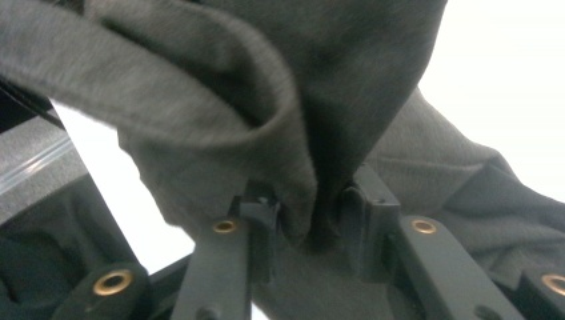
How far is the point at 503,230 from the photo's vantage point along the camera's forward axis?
0.616 feet

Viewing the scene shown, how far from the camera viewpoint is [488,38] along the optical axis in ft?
1.012

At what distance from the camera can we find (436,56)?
0.304 metres

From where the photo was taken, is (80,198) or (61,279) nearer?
(61,279)

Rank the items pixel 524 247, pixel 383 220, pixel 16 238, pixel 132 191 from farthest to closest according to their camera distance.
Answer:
1. pixel 16 238
2. pixel 132 191
3. pixel 524 247
4. pixel 383 220

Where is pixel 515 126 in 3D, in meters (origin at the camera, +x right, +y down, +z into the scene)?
(0.197, -0.029, 0.243)

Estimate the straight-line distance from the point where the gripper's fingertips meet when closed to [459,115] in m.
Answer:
0.214

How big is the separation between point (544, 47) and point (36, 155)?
58.87 inches

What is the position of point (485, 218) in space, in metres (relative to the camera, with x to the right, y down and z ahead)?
(0.137, 0.039, 0.194)

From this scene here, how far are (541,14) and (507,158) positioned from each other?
212 mm

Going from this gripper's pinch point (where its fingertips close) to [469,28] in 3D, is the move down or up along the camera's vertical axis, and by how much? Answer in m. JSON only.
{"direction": "up", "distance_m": 0.153}

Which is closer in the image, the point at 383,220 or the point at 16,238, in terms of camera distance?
the point at 383,220

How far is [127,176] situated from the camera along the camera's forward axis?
26.4 centimetres

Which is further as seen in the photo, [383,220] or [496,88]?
[496,88]

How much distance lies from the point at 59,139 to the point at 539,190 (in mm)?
1460

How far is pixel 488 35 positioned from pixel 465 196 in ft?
0.720

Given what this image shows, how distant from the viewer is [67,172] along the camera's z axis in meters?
1.093

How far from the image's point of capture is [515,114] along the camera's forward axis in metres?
0.250

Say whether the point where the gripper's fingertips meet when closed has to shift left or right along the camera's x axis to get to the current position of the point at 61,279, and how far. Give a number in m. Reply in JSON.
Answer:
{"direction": "left", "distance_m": 0.230}

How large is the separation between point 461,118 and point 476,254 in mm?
126

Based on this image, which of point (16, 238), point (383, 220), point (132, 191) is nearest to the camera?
point (383, 220)

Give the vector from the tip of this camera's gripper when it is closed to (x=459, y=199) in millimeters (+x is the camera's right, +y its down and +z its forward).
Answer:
(113, 21, 86)

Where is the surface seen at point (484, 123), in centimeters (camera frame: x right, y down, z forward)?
(17.5, -3.2, 24.9)

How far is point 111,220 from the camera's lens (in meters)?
0.322

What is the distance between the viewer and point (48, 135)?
1187mm

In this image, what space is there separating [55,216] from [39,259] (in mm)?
59

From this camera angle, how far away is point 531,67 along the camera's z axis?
277 millimetres
